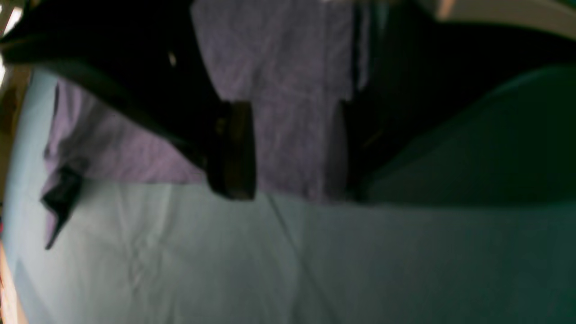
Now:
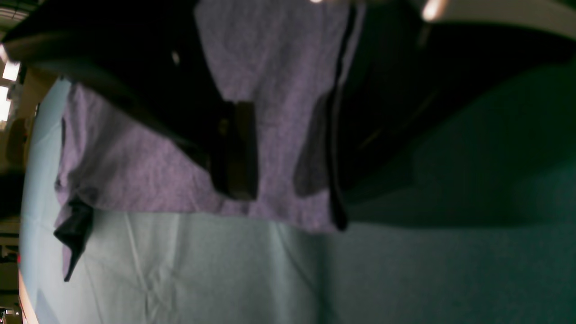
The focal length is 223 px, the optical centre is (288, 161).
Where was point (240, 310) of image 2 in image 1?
[225, 272]
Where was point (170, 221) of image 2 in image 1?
[162, 191]
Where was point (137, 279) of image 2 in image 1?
[123, 246]
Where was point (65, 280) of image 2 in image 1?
[46, 248]
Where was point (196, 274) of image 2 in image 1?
[184, 241]
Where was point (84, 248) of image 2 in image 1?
[69, 217]
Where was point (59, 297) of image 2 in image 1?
[39, 265]
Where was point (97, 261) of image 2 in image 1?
[82, 229]
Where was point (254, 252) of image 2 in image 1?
[243, 220]
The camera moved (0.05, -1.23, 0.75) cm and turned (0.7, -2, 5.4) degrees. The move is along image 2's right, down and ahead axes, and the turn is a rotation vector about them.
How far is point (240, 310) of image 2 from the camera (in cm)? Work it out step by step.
Match in image 1: (225, 272)
Lens distortion: too large to triangulate
Depth by eye ≈ 13.8 cm
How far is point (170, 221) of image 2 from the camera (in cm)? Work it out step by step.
Match in image 1: (162, 191)
Lens distortion: too large to triangulate
Depth by eye ≈ 20.4 cm
